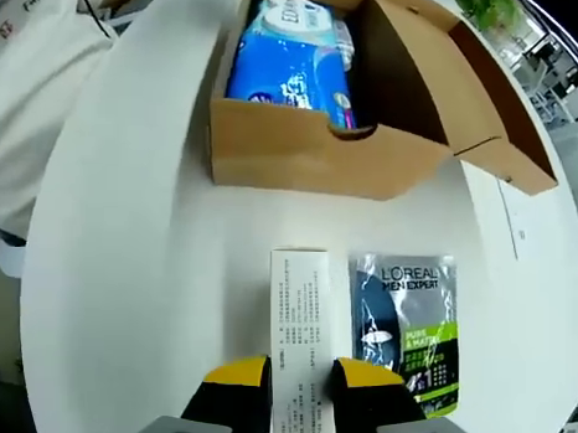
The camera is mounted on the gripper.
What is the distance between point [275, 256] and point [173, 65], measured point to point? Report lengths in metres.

roughly 0.267 metres

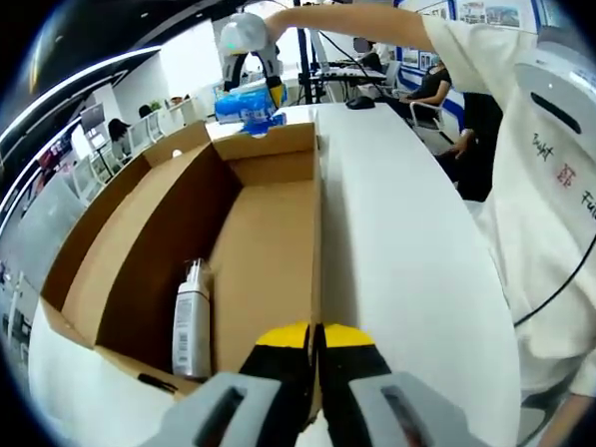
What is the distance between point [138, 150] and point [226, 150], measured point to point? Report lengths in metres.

roughly 2.691 metres

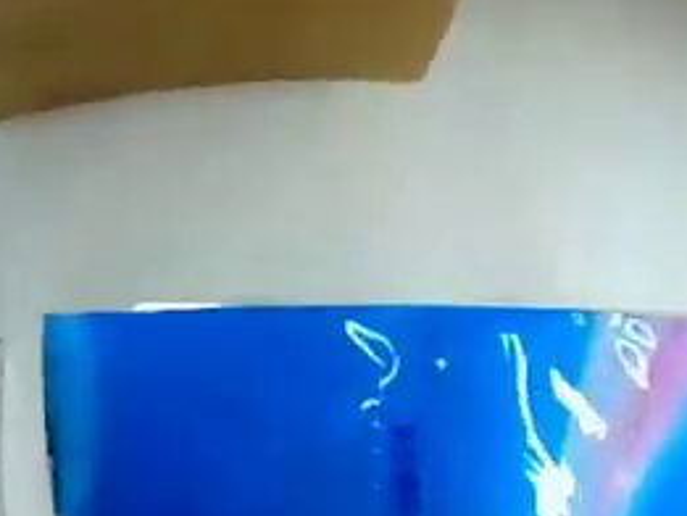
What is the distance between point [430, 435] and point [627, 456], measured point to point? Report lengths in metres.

roughly 0.026 metres

